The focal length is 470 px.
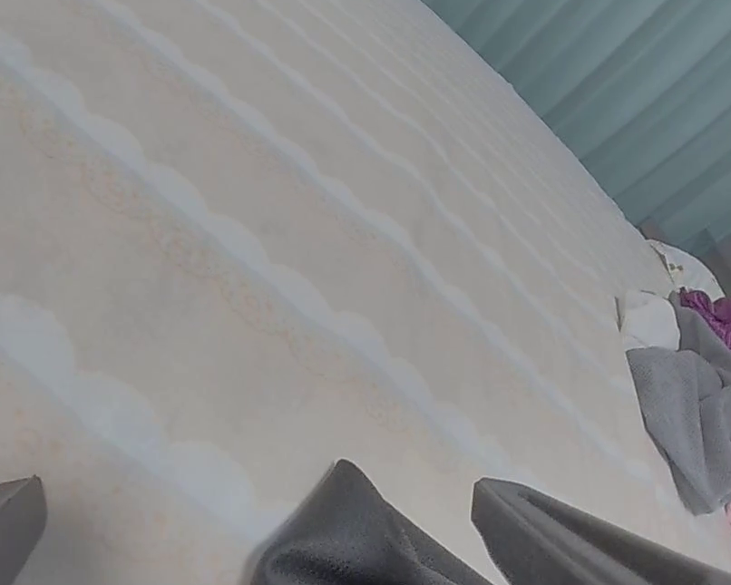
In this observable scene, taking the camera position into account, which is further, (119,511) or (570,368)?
(570,368)

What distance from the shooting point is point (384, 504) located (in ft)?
0.439

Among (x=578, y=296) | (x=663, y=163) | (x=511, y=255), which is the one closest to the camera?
(x=511, y=255)

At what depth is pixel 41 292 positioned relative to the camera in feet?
0.327

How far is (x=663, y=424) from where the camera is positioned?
0.373 m

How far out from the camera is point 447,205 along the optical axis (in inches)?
12.30

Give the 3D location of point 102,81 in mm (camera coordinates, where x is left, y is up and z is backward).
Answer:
(99, 82, -151)

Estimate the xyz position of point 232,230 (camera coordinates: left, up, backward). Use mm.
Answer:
(46, 22, -159)

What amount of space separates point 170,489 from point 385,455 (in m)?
0.076

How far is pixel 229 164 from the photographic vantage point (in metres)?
0.178

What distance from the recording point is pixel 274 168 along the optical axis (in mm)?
197

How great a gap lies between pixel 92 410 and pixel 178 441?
0.023 metres

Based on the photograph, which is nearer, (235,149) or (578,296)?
(235,149)

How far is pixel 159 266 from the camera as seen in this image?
130 millimetres

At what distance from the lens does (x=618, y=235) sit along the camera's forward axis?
87.7cm

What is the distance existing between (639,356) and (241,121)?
0.400 metres

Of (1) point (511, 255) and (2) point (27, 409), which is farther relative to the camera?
(1) point (511, 255)

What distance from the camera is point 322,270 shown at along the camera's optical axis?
0.599 ft

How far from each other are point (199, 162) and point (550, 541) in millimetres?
159

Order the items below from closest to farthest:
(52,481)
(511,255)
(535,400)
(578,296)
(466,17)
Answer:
(52,481) → (535,400) → (511,255) → (578,296) → (466,17)

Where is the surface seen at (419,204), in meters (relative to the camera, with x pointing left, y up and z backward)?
(-0.033, 0.052, -0.280)

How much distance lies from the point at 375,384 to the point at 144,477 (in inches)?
3.59

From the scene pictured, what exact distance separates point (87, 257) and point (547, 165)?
74.0 centimetres
